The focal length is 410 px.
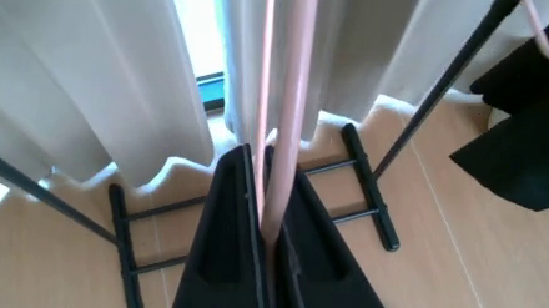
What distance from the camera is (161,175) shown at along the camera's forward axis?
1.257 m

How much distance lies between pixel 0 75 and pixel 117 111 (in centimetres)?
26.2

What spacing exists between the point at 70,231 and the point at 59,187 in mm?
151

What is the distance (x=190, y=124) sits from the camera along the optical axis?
105.0 cm

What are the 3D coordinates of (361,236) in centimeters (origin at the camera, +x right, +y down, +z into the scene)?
(24.5, 23.9, 119.2)

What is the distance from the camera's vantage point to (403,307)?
1.114 meters

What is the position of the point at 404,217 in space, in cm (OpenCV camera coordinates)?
(37.4, 18.7, 122.1)

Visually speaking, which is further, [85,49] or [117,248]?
[117,248]

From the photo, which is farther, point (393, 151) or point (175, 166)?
point (175, 166)

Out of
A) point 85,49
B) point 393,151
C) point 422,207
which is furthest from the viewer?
point 422,207

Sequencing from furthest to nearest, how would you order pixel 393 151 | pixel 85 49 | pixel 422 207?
pixel 422 207 → pixel 393 151 → pixel 85 49

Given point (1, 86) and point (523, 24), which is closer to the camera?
point (1, 86)

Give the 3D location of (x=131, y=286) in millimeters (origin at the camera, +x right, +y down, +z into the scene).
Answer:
(-401, 371, 1082)

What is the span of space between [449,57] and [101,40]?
2.746 ft

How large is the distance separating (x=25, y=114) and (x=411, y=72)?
1000 mm

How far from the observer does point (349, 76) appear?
43.73 inches

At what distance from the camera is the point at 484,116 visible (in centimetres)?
136.7

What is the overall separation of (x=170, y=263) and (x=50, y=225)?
409mm

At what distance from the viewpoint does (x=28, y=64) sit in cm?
73.2

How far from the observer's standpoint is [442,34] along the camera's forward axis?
104.0 cm

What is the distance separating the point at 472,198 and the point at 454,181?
0.068 meters

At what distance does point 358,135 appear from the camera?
1325 millimetres

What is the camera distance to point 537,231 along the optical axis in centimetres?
121.3
